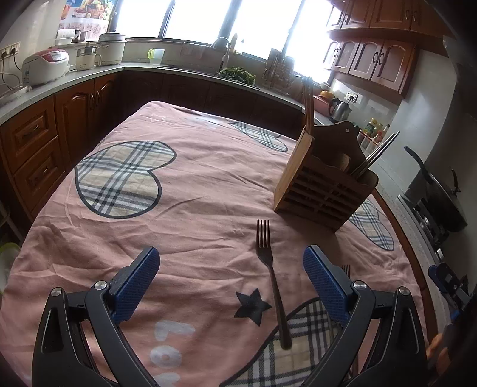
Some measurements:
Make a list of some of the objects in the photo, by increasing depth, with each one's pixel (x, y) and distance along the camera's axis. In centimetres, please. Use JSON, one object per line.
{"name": "metal fork", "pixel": [264, 253], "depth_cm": 23.5}
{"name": "chopstick", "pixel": [308, 95], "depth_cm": 23.8}
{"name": "wooden utensil holder", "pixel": [308, 187], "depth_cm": 26.9}
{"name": "chopstick", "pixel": [360, 170], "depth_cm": 27.4}
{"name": "pink tablecloth", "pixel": [193, 187], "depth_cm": 28.7}
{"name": "condiment bottle", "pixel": [370, 128], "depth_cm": 104.8}
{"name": "electric kettle", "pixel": [339, 110], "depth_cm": 124.0}
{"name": "green leafy vegetable", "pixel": [239, 74], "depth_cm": 128.2}

